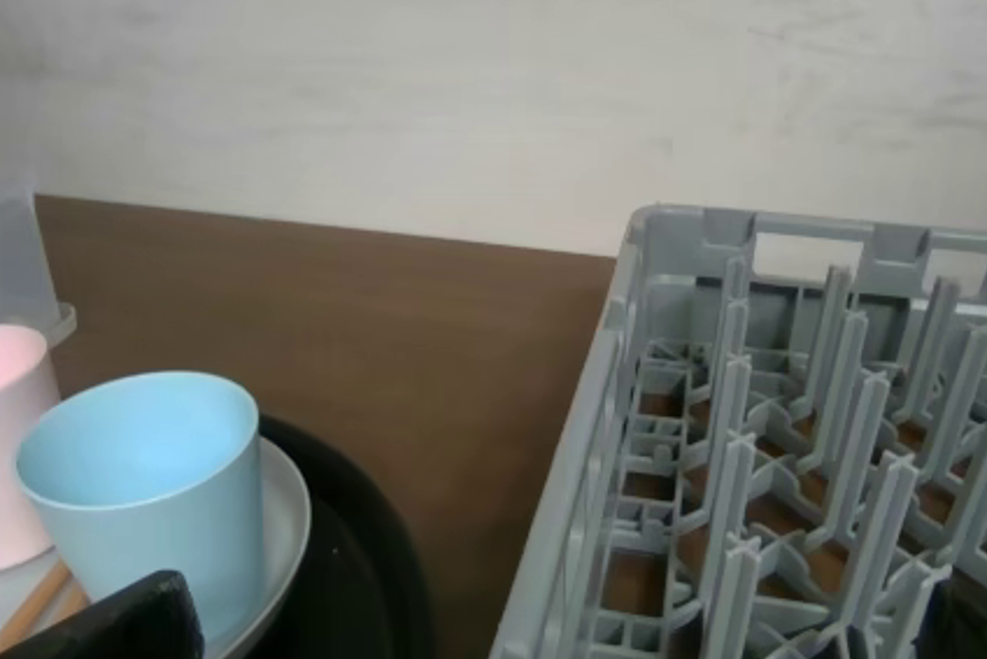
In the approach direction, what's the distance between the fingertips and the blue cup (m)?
0.171
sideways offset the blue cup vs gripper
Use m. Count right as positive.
-0.161
